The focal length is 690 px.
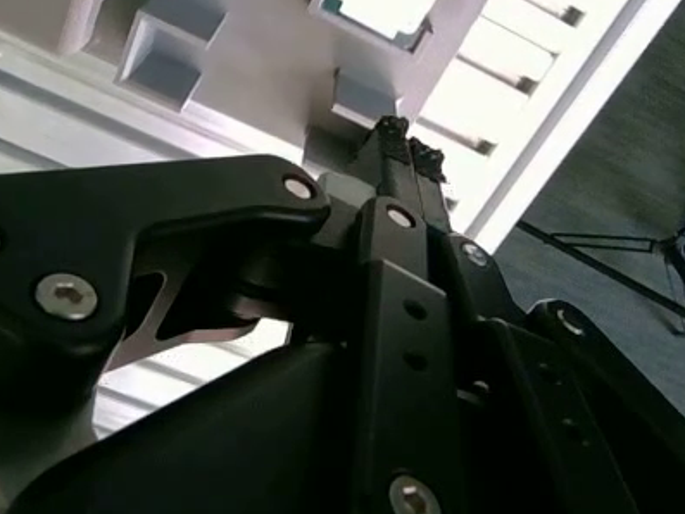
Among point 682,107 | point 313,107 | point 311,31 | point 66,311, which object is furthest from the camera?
point 682,107

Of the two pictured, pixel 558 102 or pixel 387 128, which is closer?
pixel 387 128

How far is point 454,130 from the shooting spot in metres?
0.362

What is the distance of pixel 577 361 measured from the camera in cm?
11.0

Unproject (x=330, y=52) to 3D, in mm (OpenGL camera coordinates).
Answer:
(-6, 101, -332)

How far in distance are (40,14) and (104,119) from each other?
18.3 centimetres

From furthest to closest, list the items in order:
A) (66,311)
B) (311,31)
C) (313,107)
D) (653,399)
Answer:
(313,107) > (311,31) > (653,399) > (66,311)

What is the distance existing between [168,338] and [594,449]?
62 millimetres

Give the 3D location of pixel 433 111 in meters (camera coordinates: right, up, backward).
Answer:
(0.048, 0.076, -0.355)

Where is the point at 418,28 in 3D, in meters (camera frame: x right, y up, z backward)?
(0.035, 0.106, -0.312)

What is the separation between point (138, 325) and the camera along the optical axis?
0.099 m

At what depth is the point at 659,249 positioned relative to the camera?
4.116ft

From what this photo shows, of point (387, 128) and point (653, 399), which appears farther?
point (387, 128)

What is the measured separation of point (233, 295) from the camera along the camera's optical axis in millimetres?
110

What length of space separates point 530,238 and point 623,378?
4.453ft

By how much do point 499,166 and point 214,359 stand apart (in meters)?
0.226

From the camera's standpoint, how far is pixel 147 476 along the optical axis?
0.205ft

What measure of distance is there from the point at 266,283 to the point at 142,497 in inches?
2.08

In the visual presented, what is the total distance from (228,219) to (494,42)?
0.270 metres

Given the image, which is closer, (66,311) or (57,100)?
(66,311)

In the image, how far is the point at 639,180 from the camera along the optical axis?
1327mm

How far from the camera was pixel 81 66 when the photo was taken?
34.7 cm

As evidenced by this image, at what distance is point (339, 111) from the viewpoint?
30.8cm
